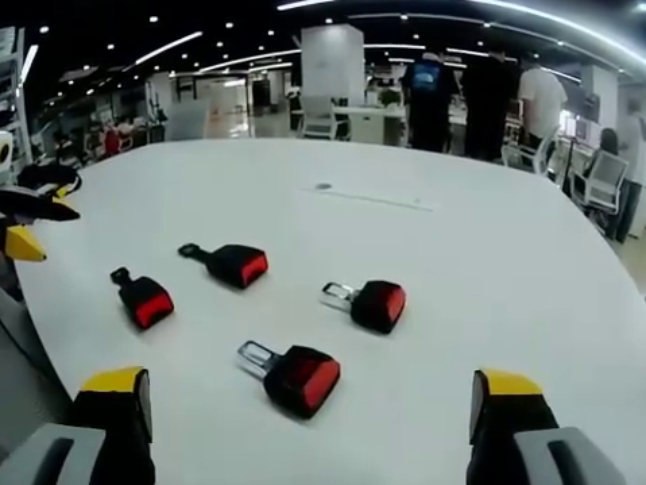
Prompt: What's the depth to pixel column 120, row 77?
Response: 4.299 m

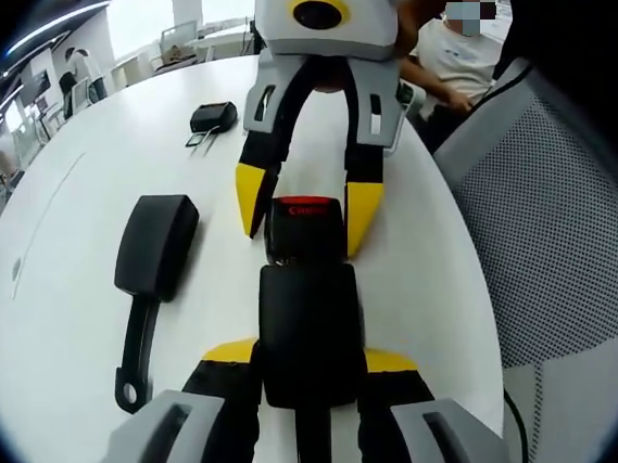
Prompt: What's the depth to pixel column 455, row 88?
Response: 0.610 m

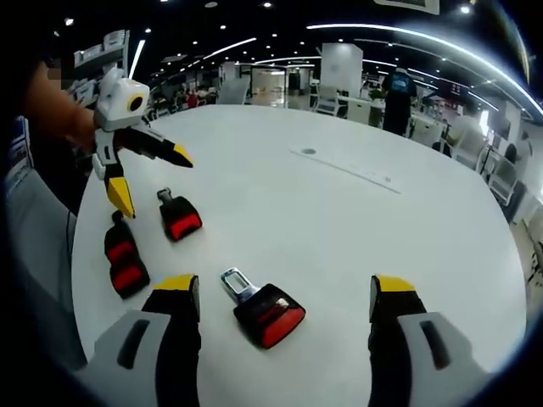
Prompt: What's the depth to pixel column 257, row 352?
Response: 0.113 m

